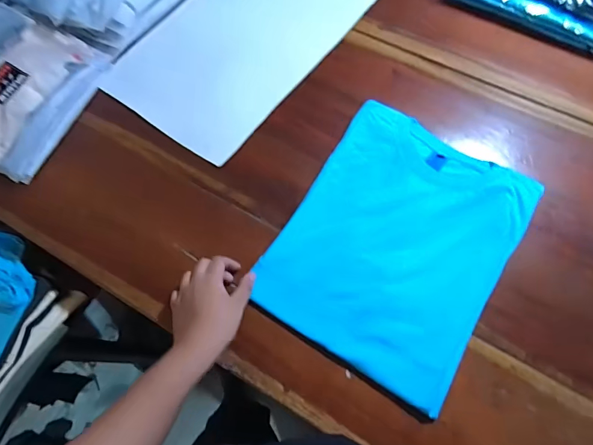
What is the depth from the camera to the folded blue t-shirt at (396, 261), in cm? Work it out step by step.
Edges: (448, 145), (338, 362)
Actual span parallel to the image plane: about 32.7 cm
Span in the image = sqrt((448 - 338)^2 + (362 - 145)^2) = 243 px
Focal length: about 390 px
Distance = focal length * actual span / span in the image = 390 * 32.7 / 243 = 52.5 cm
